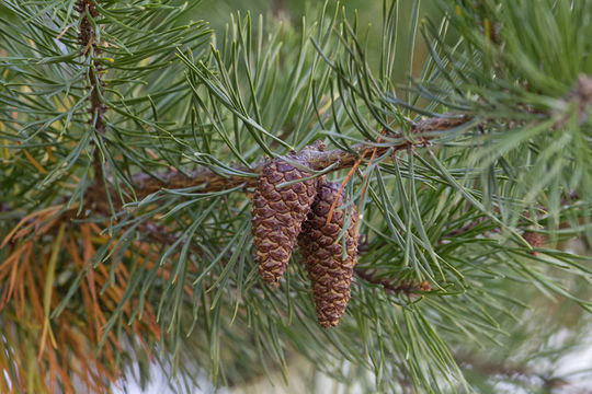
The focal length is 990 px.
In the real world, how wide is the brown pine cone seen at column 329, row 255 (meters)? about 0.018 m
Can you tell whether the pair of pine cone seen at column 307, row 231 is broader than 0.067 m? no
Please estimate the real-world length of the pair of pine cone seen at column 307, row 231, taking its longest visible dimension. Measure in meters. about 0.056 m
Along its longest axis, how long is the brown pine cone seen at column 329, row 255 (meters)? about 0.049 m
